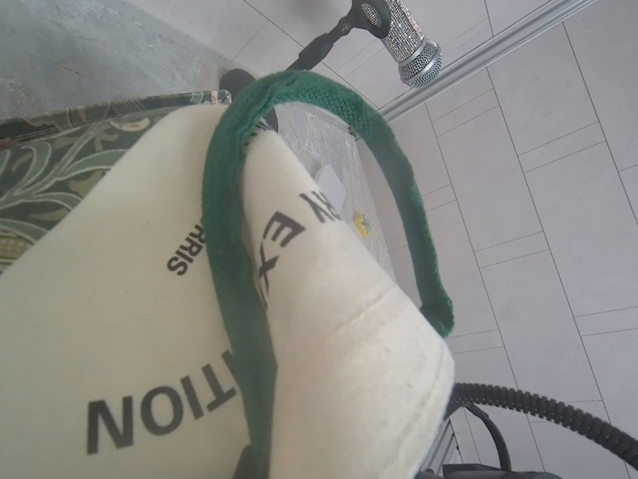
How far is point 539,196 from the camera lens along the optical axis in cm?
78.4

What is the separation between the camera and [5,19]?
0.842 ft

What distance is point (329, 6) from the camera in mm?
526

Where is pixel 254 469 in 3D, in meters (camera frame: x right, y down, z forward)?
(-0.015, 0.048, 0.070)

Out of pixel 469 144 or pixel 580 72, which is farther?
pixel 469 144

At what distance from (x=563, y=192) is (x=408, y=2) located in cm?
47.8

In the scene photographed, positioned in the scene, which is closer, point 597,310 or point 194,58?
point 194,58

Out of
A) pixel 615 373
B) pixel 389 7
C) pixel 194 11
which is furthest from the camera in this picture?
pixel 615 373

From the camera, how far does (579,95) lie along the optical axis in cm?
74.1

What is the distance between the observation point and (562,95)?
75.5 centimetres

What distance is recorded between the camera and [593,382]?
0.75m

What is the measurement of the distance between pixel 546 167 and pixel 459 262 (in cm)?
25.2

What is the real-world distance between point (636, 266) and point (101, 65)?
921 millimetres

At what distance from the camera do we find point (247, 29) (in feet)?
1.65

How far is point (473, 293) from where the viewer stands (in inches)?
34.05

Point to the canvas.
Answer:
(68, 313)

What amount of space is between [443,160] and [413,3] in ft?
1.22

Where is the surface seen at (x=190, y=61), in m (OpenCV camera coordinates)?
(-0.177, -0.224, 0.445)
